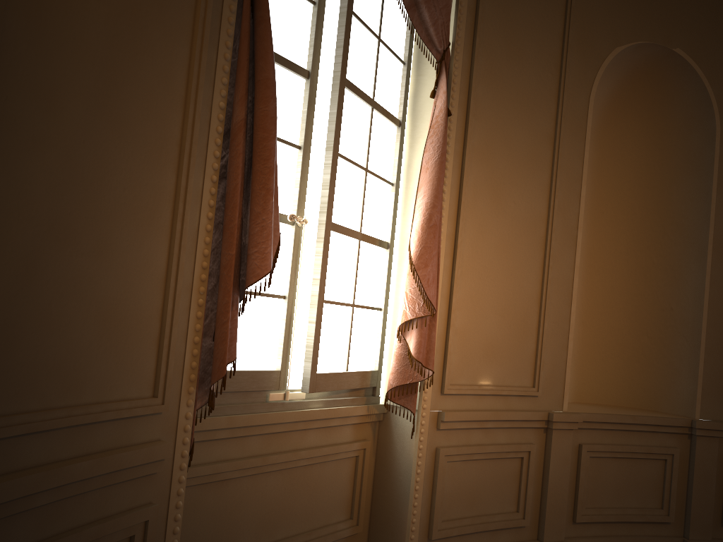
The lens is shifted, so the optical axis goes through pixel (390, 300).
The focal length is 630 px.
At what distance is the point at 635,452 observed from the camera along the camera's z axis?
146 inches

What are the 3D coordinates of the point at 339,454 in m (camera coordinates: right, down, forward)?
(-0.24, 0.72, 2.91)

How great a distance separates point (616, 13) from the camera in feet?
12.2

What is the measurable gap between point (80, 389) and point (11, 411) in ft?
0.64

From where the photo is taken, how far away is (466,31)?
3122 millimetres

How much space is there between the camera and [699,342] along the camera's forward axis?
3.86 metres

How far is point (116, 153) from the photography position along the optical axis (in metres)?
1.59

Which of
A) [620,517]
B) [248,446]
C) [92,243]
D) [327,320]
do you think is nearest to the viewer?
[92,243]

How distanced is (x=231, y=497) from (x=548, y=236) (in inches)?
84.5

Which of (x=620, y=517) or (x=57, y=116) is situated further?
(x=620, y=517)

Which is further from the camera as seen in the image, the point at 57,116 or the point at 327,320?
the point at 327,320

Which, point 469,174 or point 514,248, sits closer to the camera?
point 469,174

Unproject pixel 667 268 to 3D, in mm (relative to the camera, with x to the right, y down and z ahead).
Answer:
(1815, -206, 4100)

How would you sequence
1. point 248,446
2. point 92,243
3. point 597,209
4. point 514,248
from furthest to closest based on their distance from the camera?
point 597,209 > point 514,248 > point 248,446 > point 92,243

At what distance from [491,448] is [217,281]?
5.96 feet

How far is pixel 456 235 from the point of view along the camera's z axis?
10.2 ft

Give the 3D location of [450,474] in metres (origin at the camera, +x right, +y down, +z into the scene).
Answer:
(0.30, 0.88, 3.14)

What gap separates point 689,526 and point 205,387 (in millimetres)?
3117

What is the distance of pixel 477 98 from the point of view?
10.5 ft

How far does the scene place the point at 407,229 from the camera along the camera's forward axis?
10.4 ft

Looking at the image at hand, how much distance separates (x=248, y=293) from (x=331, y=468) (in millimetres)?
967

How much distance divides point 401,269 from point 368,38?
1.10m

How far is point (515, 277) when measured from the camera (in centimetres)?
338
